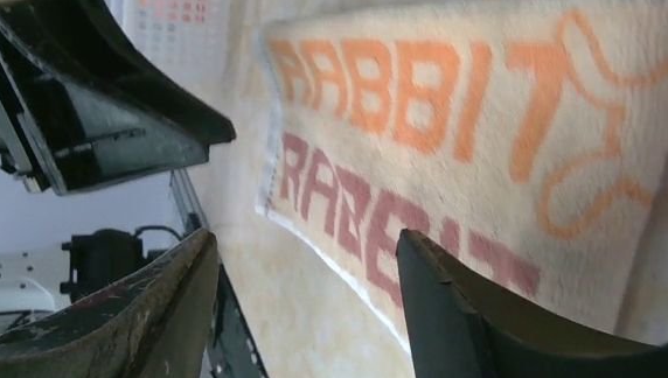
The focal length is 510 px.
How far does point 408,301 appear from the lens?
137 mm

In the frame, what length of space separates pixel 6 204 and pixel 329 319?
706mm

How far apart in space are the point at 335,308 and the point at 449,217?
14.1 cm

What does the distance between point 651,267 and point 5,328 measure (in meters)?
0.58

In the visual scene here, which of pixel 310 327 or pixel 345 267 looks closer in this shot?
pixel 345 267

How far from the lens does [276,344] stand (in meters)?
0.40

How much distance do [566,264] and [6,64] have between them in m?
0.26

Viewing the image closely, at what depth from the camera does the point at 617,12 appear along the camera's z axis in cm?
13.0

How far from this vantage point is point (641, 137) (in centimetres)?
13.0

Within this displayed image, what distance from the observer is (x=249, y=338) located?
46.5cm

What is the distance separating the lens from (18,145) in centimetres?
25.5

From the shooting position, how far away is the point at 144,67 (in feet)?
0.92

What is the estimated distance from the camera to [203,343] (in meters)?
0.13

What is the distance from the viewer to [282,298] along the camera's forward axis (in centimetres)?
38.4

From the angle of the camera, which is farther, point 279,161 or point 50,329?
point 279,161

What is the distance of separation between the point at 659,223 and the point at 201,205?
1.957 feet

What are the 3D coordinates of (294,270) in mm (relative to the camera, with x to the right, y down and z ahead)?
(-28, 57, 360)

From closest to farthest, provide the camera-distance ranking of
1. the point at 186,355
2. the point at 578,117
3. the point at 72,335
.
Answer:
the point at 72,335, the point at 186,355, the point at 578,117

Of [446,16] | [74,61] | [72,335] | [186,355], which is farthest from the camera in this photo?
[74,61]

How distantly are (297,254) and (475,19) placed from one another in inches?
8.99

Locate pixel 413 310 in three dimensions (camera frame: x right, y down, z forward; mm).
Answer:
(20, 30, 128)

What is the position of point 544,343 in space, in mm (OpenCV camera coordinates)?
(28, 21, 68)

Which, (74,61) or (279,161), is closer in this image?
(74,61)
